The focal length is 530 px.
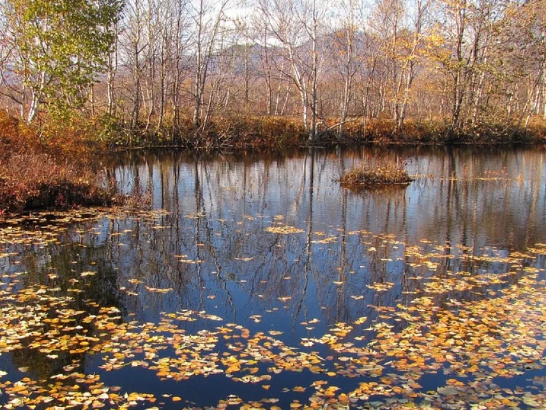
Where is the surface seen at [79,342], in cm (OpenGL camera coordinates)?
(-258, -183, -687)

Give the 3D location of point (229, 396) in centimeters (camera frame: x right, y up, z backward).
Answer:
(-48, -210, -579)

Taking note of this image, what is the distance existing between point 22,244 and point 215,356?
721 centimetres

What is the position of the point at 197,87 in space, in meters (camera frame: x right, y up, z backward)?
(-5.77, 8.94, -39.90)

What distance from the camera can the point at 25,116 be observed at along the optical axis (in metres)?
24.8

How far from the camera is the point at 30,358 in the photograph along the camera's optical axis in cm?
632

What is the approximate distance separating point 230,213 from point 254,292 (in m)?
7.34

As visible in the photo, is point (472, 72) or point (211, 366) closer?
point (211, 366)

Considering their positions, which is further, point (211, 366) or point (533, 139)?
point (533, 139)

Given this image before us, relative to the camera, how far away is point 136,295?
8.95 metres

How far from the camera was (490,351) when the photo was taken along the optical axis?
23.7ft

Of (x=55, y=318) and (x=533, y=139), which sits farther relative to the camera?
(x=533, y=139)

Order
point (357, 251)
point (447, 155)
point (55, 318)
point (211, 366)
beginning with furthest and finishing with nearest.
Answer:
point (447, 155) > point (357, 251) > point (55, 318) > point (211, 366)

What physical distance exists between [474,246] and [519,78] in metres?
36.1

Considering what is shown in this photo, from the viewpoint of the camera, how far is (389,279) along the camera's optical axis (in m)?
10.4

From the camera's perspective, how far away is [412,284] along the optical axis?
10.1 m

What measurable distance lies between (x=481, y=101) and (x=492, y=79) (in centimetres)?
287

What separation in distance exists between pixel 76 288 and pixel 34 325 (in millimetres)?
1806

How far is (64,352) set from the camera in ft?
21.5

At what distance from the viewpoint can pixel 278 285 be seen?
32.6ft

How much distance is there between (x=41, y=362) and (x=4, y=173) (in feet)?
35.0

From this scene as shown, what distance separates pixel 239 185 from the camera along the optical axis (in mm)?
22699

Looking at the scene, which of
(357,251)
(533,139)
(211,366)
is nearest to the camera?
(211,366)
